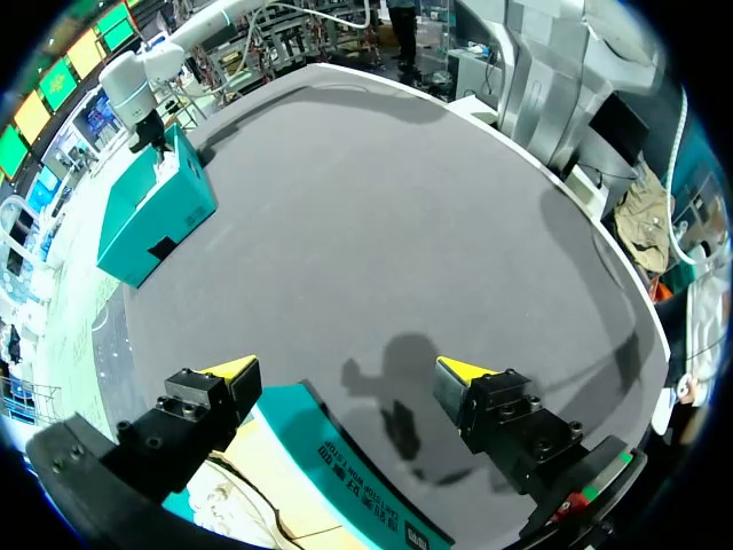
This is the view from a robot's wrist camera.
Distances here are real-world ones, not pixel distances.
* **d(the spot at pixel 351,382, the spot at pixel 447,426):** 143 millimeters
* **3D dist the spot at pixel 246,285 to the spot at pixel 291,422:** 243 millimeters
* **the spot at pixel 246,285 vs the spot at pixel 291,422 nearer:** the spot at pixel 291,422
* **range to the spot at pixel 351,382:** 294 millimeters
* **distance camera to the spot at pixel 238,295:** 363 millimeters
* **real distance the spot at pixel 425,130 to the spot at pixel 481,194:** 214 millimeters
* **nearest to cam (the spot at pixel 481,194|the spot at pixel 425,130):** the spot at pixel 481,194
